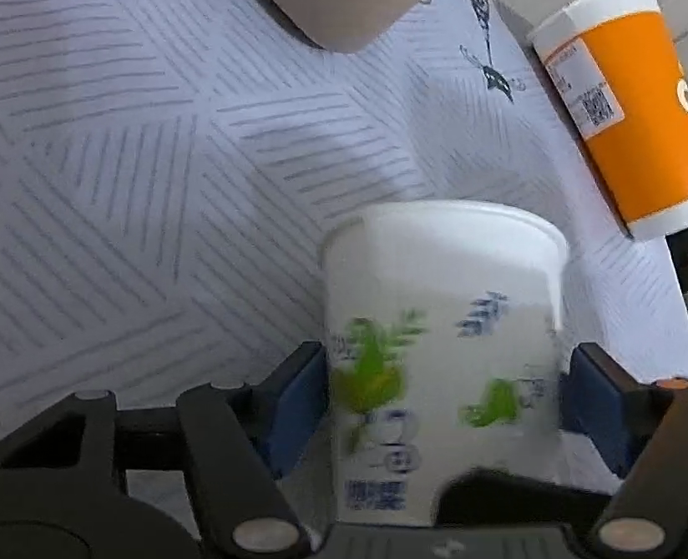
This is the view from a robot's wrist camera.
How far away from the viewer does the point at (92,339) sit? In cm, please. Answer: approx. 13.7 cm
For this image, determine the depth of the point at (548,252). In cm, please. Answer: approx. 13.7 cm
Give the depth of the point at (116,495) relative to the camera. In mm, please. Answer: approx. 70 mm
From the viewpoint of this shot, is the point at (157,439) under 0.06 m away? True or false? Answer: false
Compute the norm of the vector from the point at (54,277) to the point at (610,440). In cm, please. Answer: approx. 12.5 cm
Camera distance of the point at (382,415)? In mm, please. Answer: approx. 126 mm
